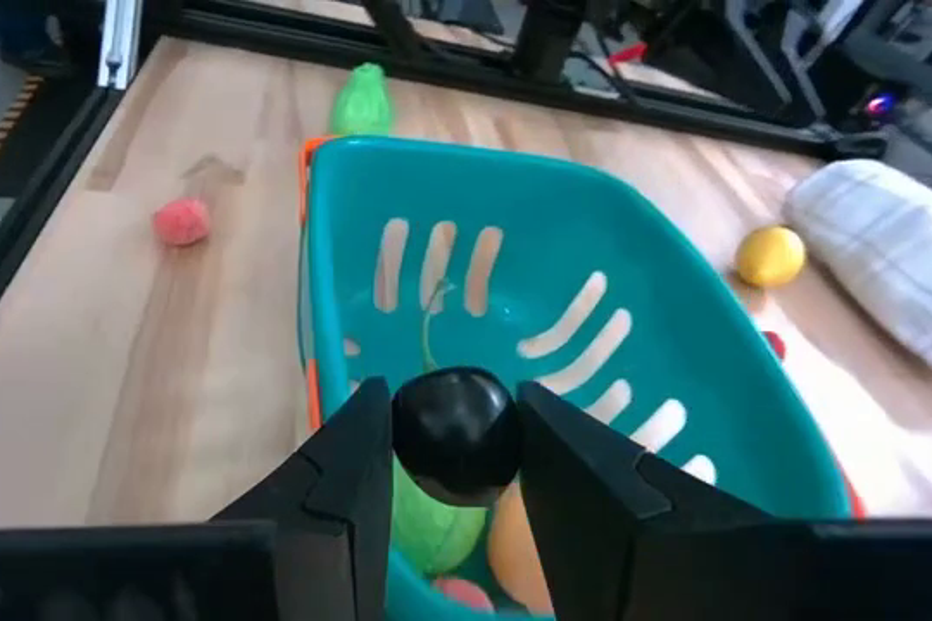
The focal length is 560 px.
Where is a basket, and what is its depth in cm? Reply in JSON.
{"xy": [591, 307], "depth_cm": 28.2}
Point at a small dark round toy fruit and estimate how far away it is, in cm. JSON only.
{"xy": [456, 421], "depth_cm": 9.7}
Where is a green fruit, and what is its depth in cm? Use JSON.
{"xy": [437, 528], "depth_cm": 18.9}
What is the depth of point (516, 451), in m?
0.099
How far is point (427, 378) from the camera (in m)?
0.104
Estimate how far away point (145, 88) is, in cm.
42.3
